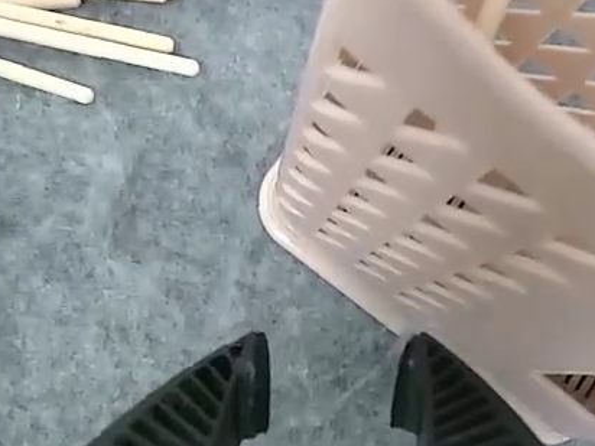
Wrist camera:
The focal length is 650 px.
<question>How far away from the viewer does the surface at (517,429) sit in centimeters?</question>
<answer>10.2cm</answer>
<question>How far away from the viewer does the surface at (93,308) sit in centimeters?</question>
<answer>21.7cm</answer>
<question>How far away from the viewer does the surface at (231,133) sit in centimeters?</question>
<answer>23.7cm</answer>
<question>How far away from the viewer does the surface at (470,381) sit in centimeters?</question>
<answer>11.6cm</answer>
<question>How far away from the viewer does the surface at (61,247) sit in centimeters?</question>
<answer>22.0cm</answer>
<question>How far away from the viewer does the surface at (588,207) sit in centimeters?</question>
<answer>8.9cm</answer>
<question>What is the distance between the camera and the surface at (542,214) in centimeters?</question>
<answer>10.1cm</answer>
